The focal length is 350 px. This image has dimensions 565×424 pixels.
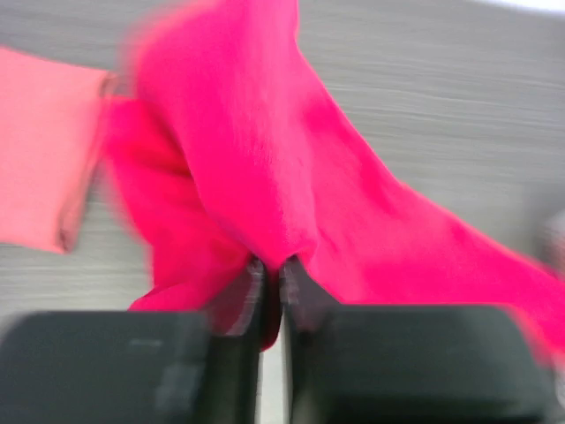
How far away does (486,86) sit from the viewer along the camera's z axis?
57.5cm

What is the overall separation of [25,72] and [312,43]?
0.360 meters

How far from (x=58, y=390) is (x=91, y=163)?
41.5 centimetres

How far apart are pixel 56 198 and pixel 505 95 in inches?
26.71

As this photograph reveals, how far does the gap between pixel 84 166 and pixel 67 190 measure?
32mm

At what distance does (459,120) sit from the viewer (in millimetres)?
552

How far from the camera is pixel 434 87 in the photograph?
0.548 meters

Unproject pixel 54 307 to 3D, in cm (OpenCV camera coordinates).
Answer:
(-25.3, 10.4, 37.9)

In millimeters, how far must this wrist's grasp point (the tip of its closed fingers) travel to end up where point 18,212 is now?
333

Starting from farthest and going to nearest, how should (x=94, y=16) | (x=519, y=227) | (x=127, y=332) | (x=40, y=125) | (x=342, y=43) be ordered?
(x=519, y=227) → (x=342, y=43) → (x=94, y=16) → (x=40, y=125) → (x=127, y=332)

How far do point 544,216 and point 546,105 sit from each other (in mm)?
200

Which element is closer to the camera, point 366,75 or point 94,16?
point 94,16

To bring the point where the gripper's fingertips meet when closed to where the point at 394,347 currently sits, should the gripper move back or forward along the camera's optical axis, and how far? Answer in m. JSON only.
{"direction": "back", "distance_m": 0.117}

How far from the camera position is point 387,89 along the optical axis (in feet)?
1.722

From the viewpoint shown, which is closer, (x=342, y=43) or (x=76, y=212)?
(x=76, y=212)

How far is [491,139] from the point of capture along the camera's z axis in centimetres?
56.3

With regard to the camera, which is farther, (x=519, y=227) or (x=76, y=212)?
(x=519, y=227)

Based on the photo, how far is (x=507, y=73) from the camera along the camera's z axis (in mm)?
590

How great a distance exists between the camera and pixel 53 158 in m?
0.363

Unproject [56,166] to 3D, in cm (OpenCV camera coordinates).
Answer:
(-24.0, -5.0, 36.3)

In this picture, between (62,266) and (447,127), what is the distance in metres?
0.566

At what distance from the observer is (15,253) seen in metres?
0.377

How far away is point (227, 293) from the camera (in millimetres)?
95

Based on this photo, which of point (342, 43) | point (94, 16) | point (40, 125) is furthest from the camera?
point (342, 43)

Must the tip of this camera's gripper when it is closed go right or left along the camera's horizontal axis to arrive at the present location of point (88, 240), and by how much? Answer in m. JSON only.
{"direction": "left", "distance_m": 0.221}

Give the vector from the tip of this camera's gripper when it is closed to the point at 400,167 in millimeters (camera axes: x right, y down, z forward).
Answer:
(177, -87, 363)

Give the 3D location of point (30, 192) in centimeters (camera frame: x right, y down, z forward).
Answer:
(-26.1, -2.3, 35.4)
